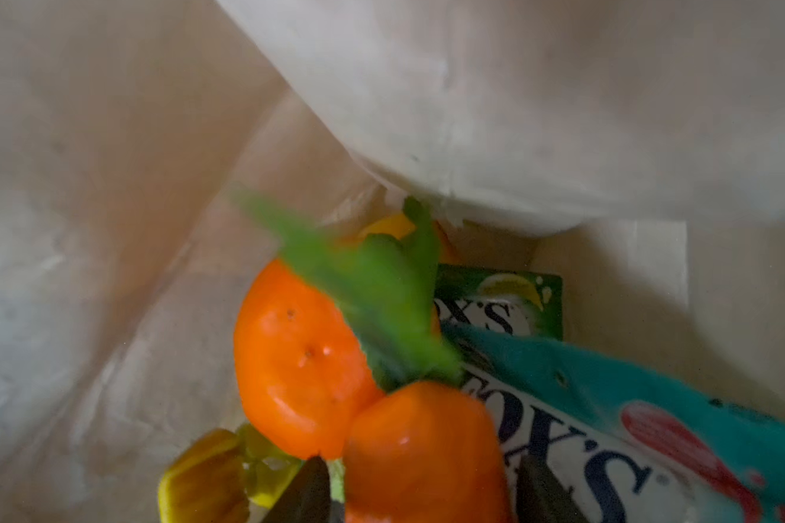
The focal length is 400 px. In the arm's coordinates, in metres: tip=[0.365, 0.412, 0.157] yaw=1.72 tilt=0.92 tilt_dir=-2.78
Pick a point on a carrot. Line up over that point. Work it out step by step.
Carrot: pixel (426, 521)
Spot straight below the gripper: (420, 478)
Offset right in the image ≈ 0.004 m
Offset up in the image ≈ -0.006 m
Image right, in the arm's axes = (cos(yaw), sin(yaw)) = (cos(1.72), sin(1.72)) = (-0.149, 0.989)
Image up, in the arm's axes = (-sin(yaw), cos(yaw)) = (-0.989, -0.149)
Move = offset right × image right + offset up × image up = 0.004 × (-0.149, 0.989) + (-0.006) × (-0.989, -0.149) = (0.005, 0.005) m
Goal = tip + move = (0.365, 0.412) + (0.005, 0.005) = (0.370, 0.417) m
Length of the move = √(0.005² + 0.005²) = 0.007 m
Lined up already (within 0.02 m)? 0.007 < 0.02, so yes
